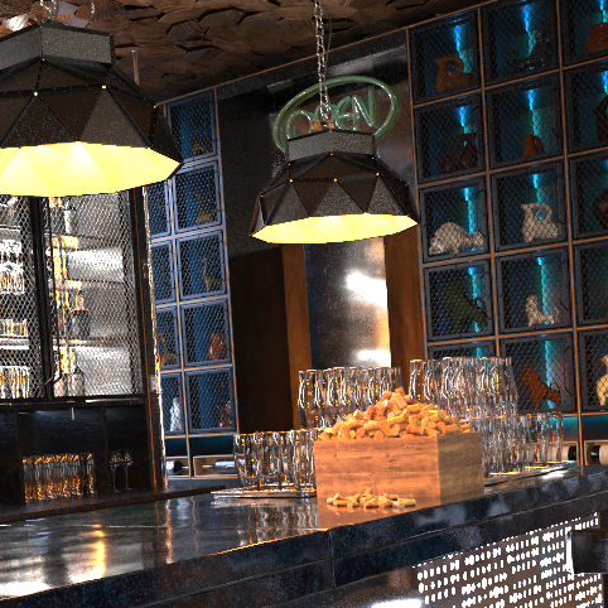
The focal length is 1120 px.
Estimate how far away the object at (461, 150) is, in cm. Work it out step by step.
Edge pixels: (458, 134), (458, 171)
Physical span: about 20.6 cm
Span in the image = 171 - 134 = 37 px
Depth = focal length * physical span / span in the image = 1120 * 20.6 / 37 = 623.6 cm
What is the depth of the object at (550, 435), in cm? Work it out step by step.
Edge pixels: (548, 413), (550, 464)
Physical span: about 19.5 cm
Span in the image = sqrt((550 - 548)^2 + (464 - 413)^2) = 51 px
Depth = focal length * physical span / span in the image = 1120 * 19.5 / 51 = 428.2 cm
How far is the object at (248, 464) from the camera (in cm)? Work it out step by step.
Edge pixels: (248, 433), (250, 490)
Physical span: about 19.6 cm
Span in the image = sqrt((250 - 248)^2 + (490 - 433)^2) = 57 px
Depth = focal length * physical span / span in the image = 1120 * 19.6 / 57 = 385.1 cm
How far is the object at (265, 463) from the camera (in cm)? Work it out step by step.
Edge pixels: (264, 432), (267, 488)
Physical span: about 19.8 cm
Span in the image = sqrt((267 - 264)^2 + (488 - 432)^2) = 56 px
Depth = focal length * physical span / span in the image = 1120 * 19.8 / 56 = 396.0 cm
